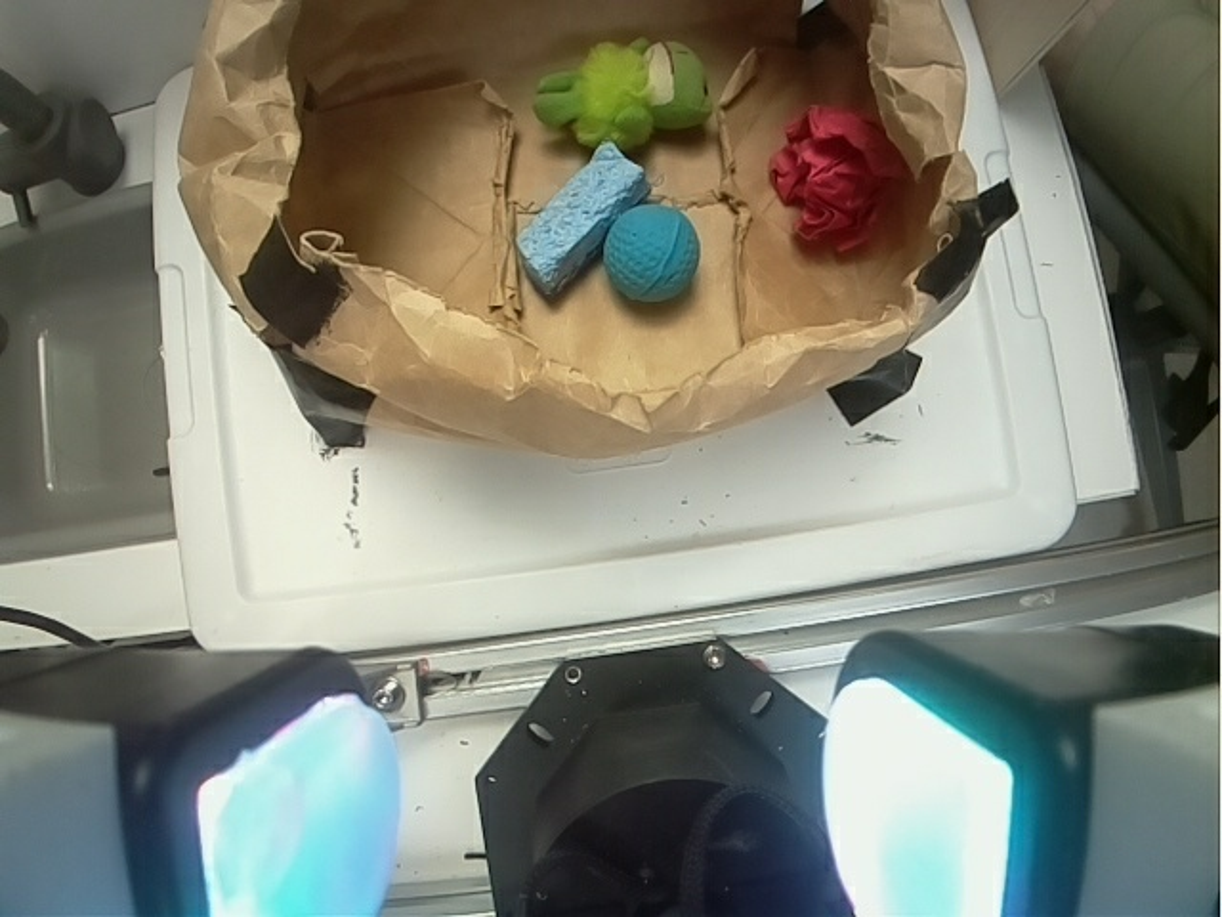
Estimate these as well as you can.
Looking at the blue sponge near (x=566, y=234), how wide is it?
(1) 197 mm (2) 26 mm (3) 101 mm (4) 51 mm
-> (2) 26 mm
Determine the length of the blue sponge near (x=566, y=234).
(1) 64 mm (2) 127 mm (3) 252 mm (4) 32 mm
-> (1) 64 mm
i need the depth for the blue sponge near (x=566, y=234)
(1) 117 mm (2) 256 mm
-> (2) 256 mm
